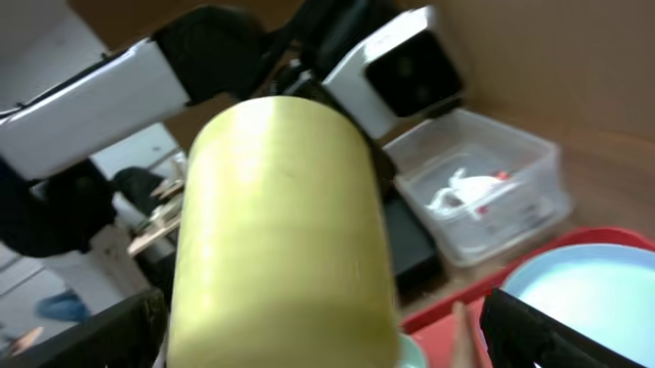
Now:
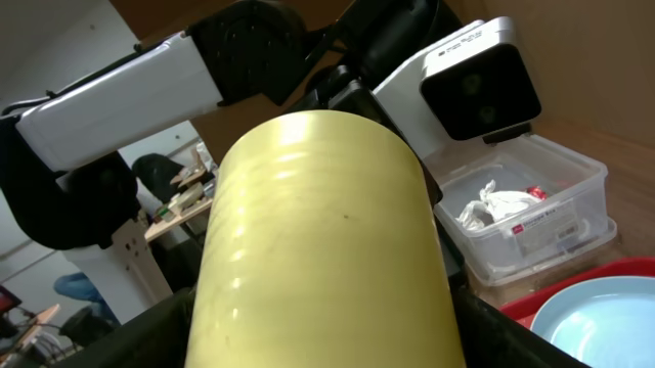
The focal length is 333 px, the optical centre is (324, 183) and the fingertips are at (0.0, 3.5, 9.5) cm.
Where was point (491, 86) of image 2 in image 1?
[421, 67]
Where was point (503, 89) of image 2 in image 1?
[429, 72]
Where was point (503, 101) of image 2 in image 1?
[432, 80]
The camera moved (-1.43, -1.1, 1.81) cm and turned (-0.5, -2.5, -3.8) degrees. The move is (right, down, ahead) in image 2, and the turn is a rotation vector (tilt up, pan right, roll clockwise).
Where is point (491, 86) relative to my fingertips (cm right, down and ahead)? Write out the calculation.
Same point in image 1: (421, 67)
Lens distortion: small
Without the rotation = (421, 67) rotated by (0.5, 2.5, 3.8) degrees = (445, 69)
Parallax in x = 445 - 491 = -46 px
Pixels from centre = 445 - 324 = 121 px
Depth = (focal length * move right - pixels from centre * move ahead) / parallax = (333 * (-1.43) - 121 * 1.81) / (-46) = (-476.19 - 219.01) / (-46) = -695.2 / (-46) = 15.1 cm
Right of the camera = (x - centre x) * depth / focal length = (491 - 324) * 15.1 / 333 = 7.6 cm
Down from the camera = (y - centre y) * depth / focal length = (86 - 183) * 15.1 / 333 = -4.4 cm
Offset = (right, down, depth) - fingertips = (7.6, -4.4, 15.1) - (0.0, 3.5, 9.5) = (7.6, -7.9, 5.6) cm
Between the fingers? no
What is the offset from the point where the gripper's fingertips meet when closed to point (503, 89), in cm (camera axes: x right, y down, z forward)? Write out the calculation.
Same point in image 1: (429, 72)
Lens distortion: small
Without the rotation = (429, 72) rotated by (0.5, 2.5, 3.8) degrees = (453, 75)
Parallax in x = 453 - 503 = -50 px
Pixels from centre = 453 - 324 = 129 px
Depth = (focal length * move right - pixels from centre * move ahead) / parallax = (333 * (-1.43) - 129 * 1.81) / (-50) = (-476.19 - 233.49) / (-50) = -709.68 / (-50) = 14.2 cm
Right of the camera = (x - centre x) * depth / focal length = (503 - 324) * 14.2 / 333 = 7.6 cm
Down from the camera = (y - centre y) * depth / focal length = (89 - 183) * 14.2 / 333 = -4.0 cm
Offset = (right, down, depth) - fingertips = (7.6, -4.0, 14.2) - (0.0, 3.5, 9.5) = (7.6, -7.5, 4.7) cm
Between the fingers? no
